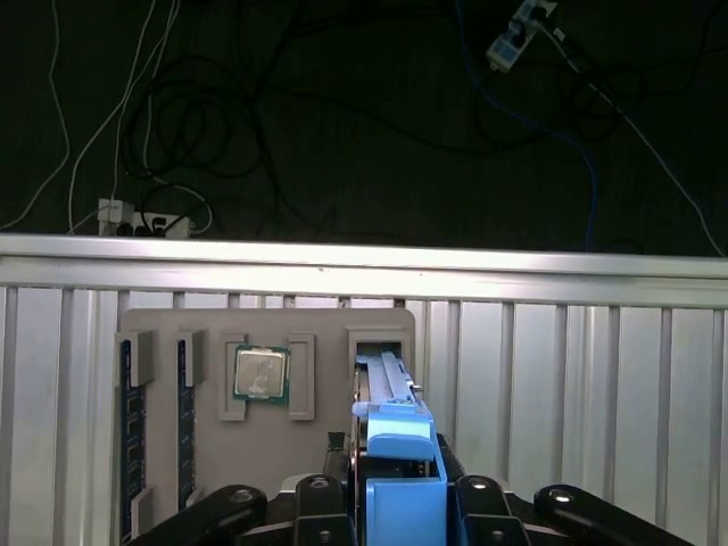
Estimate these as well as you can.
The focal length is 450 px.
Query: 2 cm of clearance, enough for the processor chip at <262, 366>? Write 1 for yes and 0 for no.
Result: 0
